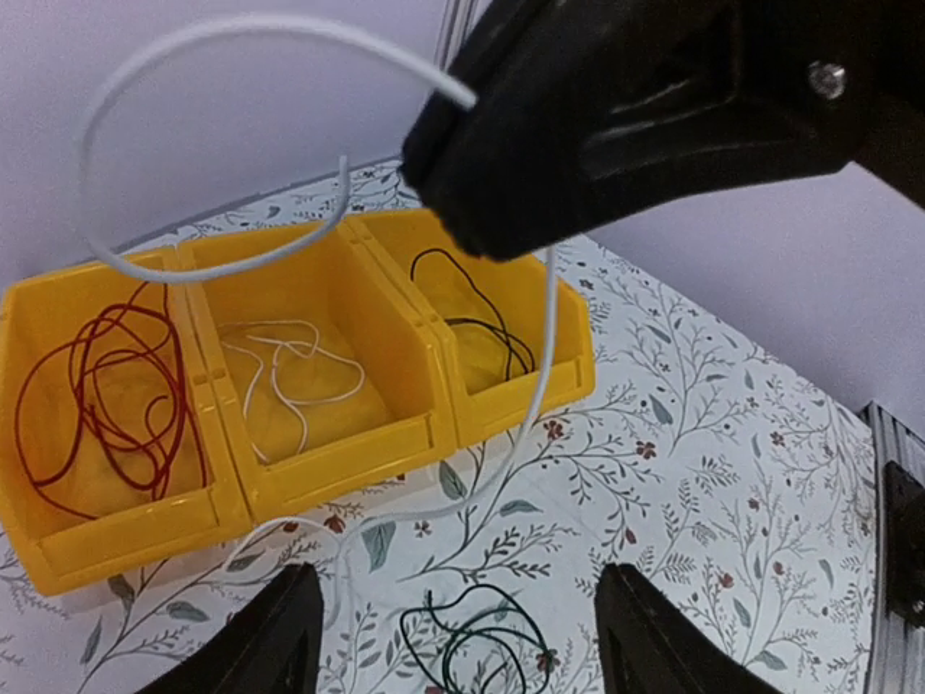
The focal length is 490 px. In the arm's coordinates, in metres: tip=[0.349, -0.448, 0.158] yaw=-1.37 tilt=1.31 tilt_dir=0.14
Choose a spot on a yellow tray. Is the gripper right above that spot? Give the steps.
Yellow tray: pixel (333, 470)
Where the gripper would land: (382, 688)
Offset right in the picture: about -0.037 m
Offset up in the picture: about 0.098 m
Picture right, in the arm's axes = (cos(yaw), sin(yaw)) = (cos(-1.37), sin(-1.37)) = (0.199, -0.980)
Picture up, in the arm's axes = (-sin(yaw), cos(yaw)) = (0.980, 0.199)
Move = offset right * picture right + offset up * picture up = -0.037 * (0.199, -0.980) + 0.098 * (0.980, 0.199) = (0.089, 0.056) m
New position = tip + move = (0.349, -0.448) + (0.089, 0.056) = (0.438, -0.392) m
Distance to move = sqrt(0.089^2 + 0.056^2) = 0.105 m
Lined up (within 0.02 m)? 0.105 >= 0.02, so no
